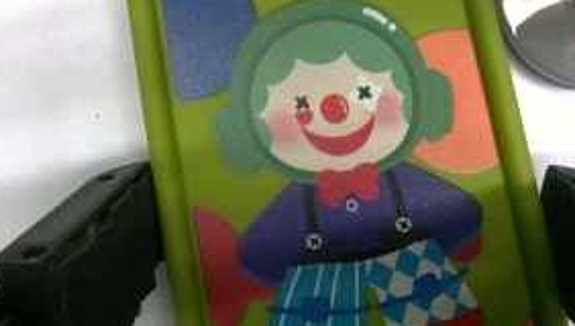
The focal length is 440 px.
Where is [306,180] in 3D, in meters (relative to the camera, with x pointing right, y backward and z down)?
(0.004, -0.090, 0.004)

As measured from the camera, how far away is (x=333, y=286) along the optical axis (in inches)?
3.43

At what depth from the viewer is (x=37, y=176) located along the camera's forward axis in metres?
0.10

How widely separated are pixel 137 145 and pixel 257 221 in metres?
0.04

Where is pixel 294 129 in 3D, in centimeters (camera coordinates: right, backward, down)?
(0.2, -9.1, -0.7)

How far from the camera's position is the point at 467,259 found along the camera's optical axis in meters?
0.09

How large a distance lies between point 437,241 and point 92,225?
0.06m

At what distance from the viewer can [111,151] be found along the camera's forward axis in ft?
0.34

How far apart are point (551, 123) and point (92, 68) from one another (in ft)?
0.35

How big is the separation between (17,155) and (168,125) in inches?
1.56

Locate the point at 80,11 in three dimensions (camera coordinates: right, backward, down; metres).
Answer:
(-0.049, -0.107, -0.036)

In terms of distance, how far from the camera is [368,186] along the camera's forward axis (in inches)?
3.50

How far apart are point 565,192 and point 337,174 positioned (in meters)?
0.04

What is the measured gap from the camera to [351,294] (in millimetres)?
87

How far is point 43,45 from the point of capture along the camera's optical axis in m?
0.11

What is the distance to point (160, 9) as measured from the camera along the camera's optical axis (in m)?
0.10

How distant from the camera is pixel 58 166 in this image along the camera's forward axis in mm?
103
